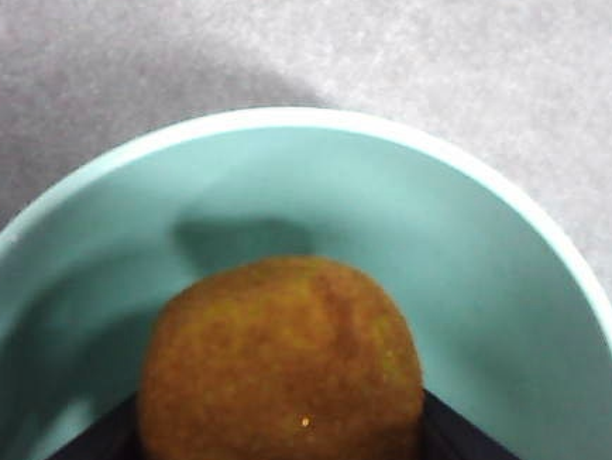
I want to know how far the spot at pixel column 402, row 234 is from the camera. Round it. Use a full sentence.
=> The distance between the lens and the spot at pixel column 402, row 234 is 13 centimetres.
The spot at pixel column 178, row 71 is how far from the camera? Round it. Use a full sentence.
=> Looking through the camera, the spot at pixel column 178, row 71 is about 15 centimetres away.
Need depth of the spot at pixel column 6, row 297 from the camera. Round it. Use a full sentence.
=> The spot at pixel column 6, row 297 sits 10 centimetres from the camera.
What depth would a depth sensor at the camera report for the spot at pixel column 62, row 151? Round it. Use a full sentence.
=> The spot at pixel column 62, row 151 has a depth from the camera of 15 centimetres.
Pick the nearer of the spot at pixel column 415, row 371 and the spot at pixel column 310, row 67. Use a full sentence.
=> Between the spot at pixel column 310, row 67 and the spot at pixel column 415, row 371, the nearer to the camera turns out to be the spot at pixel column 415, row 371.
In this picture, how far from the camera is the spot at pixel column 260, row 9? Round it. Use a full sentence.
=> In camera coordinates, the spot at pixel column 260, row 9 has a depth of 16 centimetres.
